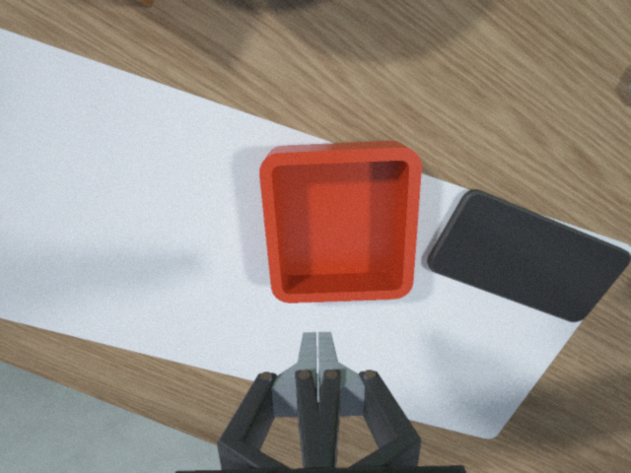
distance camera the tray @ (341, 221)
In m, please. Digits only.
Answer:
0.269
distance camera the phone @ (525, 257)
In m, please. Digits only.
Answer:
0.275
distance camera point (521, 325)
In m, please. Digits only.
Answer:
0.310
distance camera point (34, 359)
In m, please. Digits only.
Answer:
0.324
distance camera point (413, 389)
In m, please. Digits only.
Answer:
0.337
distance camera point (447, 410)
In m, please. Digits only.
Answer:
0.347
